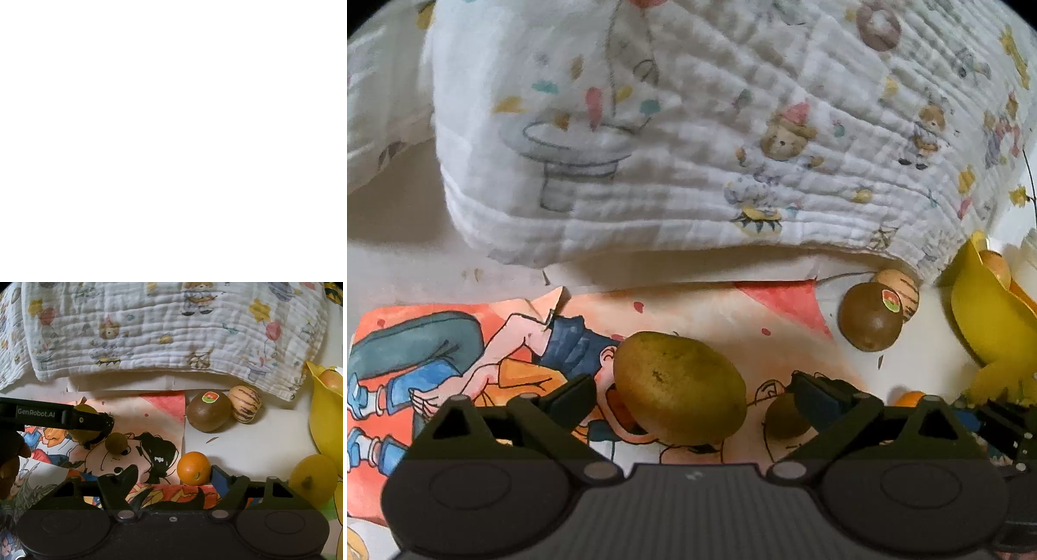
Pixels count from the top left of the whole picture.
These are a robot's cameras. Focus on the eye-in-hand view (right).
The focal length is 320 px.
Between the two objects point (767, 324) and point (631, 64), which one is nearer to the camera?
point (631, 64)

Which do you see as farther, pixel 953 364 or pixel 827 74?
pixel 953 364

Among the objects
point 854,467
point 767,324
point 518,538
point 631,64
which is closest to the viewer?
point 518,538

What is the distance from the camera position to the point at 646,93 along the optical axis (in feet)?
0.287

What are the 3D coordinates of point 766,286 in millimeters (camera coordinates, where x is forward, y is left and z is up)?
(249, -59, -5)

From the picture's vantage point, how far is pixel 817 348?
231 mm

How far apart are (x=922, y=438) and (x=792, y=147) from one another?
0.450ft

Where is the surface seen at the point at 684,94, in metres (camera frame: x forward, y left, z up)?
(0.098, 0.003, 0.065)

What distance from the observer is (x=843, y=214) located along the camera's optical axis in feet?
0.617

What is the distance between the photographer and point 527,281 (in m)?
0.187

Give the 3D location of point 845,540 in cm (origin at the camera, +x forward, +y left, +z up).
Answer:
(3.2, -2.3, -3.9)

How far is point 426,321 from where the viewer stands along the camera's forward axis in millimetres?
158

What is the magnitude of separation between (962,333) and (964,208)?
0.155 metres

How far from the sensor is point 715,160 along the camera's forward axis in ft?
0.415

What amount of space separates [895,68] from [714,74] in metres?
0.121

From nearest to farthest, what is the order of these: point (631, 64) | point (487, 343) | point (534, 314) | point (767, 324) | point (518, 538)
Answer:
1. point (518, 538)
2. point (631, 64)
3. point (487, 343)
4. point (534, 314)
5. point (767, 324)

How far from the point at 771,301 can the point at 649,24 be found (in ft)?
0.695

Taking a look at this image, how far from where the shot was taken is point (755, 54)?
0.342ft

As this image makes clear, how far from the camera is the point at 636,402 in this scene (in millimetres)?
137

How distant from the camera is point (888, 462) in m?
0.051

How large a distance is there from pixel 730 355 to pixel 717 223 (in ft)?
0.330

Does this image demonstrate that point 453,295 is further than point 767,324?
No

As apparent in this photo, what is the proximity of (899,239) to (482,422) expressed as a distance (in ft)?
0.932
